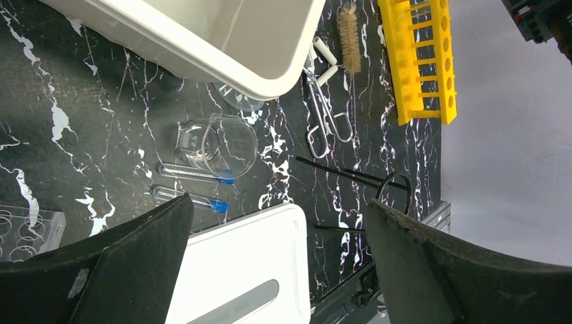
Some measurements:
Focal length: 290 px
Operator: What side-to-side motion aligns the claw with the beige bin at x=237, y=42? Reply in plain English.
Robot: 1.5 in to the left, roughly.
Operator: If I wanted my jaws lined up with the tan-bristled brush at x=346, y=16, how far would I slide sideways? Reply in plain English.
Robot: 3.7 in to the right, approximately.
Operator: Along the approach axis only, how far from the fingertips to the beige bin at x=237, y=42? Reply in plain English.
Robot: Estimated 6.7 in.
Operator: Project the fingertip-to-tan-bristled brush at x=346, y=16 vector onto the approach axis: how long is it? Reply in plain English.
Robot: Looks like 13.3 in.
